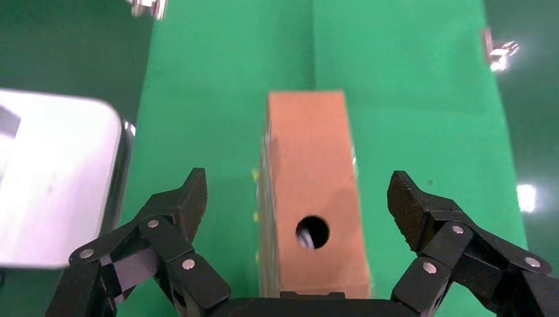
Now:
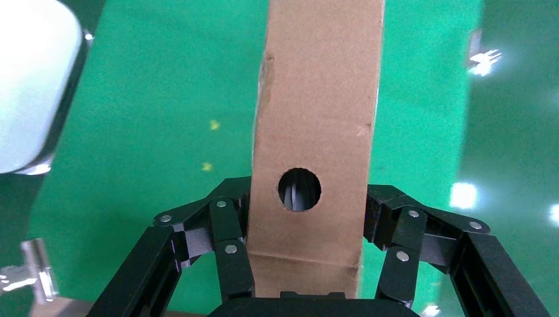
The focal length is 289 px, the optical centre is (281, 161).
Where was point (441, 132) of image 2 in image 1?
[482, 132]
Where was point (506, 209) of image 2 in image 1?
out of view
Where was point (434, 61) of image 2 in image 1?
[453, 66]
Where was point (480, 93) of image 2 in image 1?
[510, 86]
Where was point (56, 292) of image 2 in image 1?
out of view
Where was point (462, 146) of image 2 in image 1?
[510, 141]
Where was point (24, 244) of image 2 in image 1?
out of view
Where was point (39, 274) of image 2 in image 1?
out of view
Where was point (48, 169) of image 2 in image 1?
hidden
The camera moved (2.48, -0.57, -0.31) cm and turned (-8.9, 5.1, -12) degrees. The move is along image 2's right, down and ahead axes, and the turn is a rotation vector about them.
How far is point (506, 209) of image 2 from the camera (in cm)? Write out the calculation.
Match in image 1: out of view, so can't triangulate
Depth by eye ~ 51.4 cm
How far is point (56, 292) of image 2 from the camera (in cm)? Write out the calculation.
Match in image 1: out of view, so can't triangulate
Depth by eye ~ 37.9 cm
